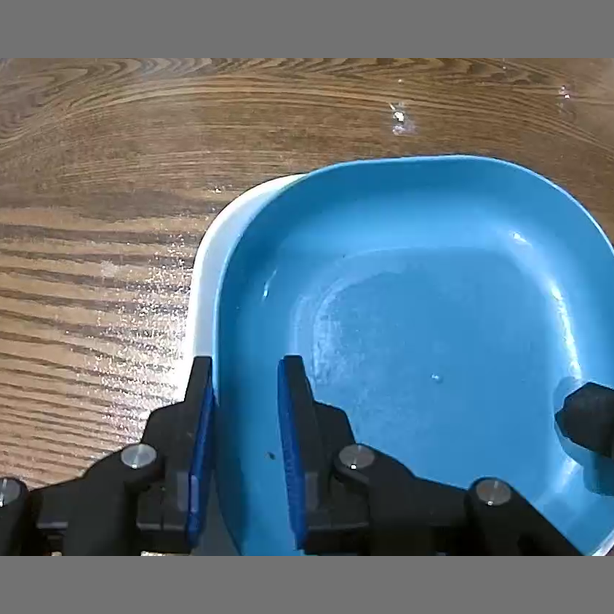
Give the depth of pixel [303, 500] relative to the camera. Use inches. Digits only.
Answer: 2.9
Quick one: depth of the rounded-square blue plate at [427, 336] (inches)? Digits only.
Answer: 5.4
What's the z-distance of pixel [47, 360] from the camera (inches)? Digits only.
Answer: 6.1
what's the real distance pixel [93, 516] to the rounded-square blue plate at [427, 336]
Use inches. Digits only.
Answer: 4.3
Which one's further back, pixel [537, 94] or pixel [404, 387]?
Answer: pixel [537, 94]
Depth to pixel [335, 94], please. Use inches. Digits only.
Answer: 8.7
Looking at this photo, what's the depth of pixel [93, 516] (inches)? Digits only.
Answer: 2.4
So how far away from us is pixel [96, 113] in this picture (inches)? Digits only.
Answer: 8.6
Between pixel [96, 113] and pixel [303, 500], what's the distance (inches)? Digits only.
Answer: 9.3
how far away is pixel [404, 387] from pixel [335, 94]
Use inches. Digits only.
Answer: 6.5
